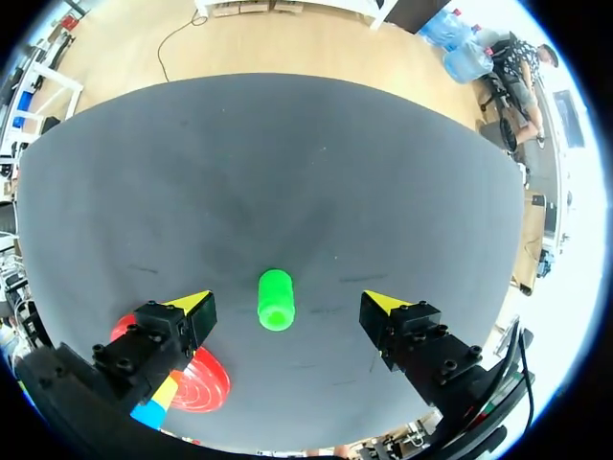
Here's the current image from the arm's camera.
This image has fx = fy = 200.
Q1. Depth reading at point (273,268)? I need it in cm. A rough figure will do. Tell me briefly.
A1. 17cm.

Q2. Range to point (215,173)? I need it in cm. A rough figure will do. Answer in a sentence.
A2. It's roughly 15cm from the lens.

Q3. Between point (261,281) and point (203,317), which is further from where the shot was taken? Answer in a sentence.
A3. Point (261,281) sits farther back.

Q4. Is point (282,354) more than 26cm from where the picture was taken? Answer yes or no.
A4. no

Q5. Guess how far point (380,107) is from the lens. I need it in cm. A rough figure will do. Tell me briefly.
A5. Looks like 16cm.

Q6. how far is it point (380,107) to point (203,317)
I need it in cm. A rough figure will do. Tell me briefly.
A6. Around 22cm.

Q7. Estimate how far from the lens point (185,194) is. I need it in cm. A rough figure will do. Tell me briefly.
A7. 15cm.

